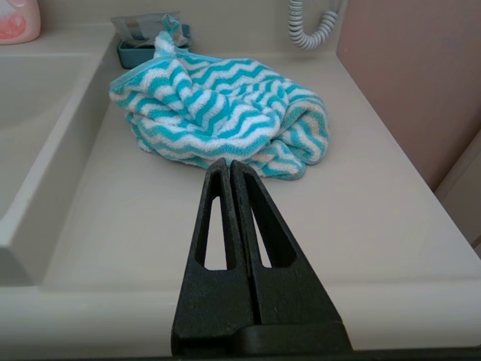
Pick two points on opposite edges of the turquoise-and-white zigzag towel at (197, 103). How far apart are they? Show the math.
True size ≈ 21.3 cm
Endpoints: (131, 70), (313, 163)
Size in the image = √((313 − 131)² + (163 − 70)²) = 204 px
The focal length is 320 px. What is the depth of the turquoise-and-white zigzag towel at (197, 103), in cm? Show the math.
Distance = focal length × true size ÷ size in the image = 320 × 21.3 ÷ 204 = 33.4 cm
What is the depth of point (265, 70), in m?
0.366
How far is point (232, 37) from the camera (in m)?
0.513
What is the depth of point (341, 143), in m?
0.385
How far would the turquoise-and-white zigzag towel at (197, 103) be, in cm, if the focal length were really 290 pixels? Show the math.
Distance = focal length × true size ÷ size in the image = 290 × 21.3 ÷ 204 = 30.3 cm
